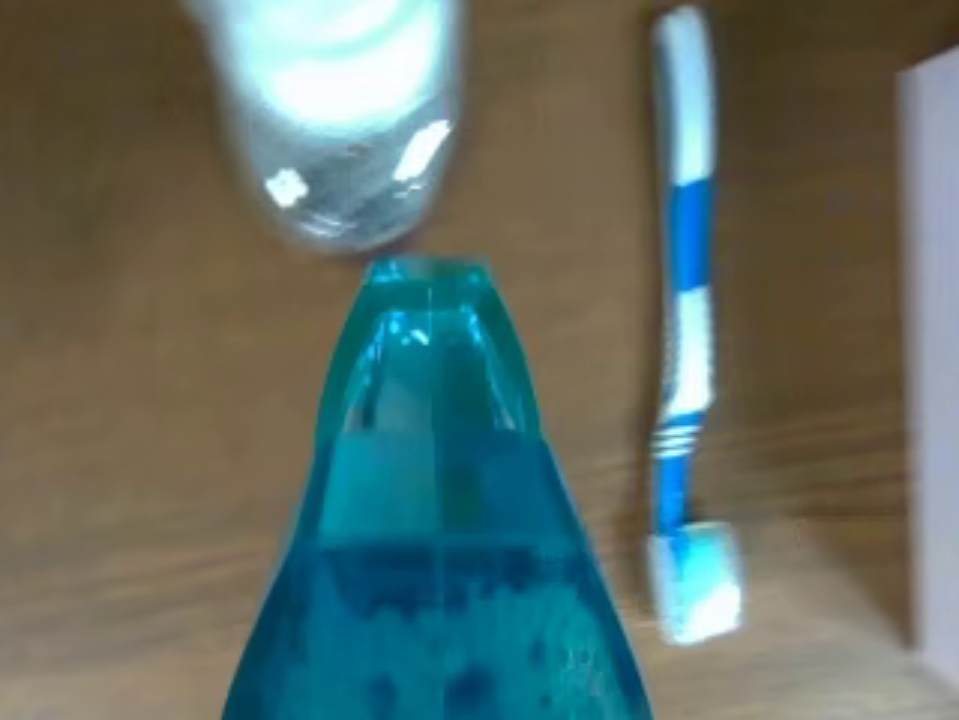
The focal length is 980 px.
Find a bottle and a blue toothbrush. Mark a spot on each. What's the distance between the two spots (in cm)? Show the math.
Bottle: at (328, 4), depth ≈ 28.6 cm
Blue toothbrush: at (693, 547), depth ≈ 30.8 cm
Difference across the image ≈ 19.7 cm
Depth difference = 30.8 − 28.6 = 2.2 cm
Total distance = √(difference across the image² + depth difference²) = √(19.7² + 2.2²) = 19.8 cm
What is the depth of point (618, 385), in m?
0.308
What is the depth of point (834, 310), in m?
0.305
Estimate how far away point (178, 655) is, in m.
0.322
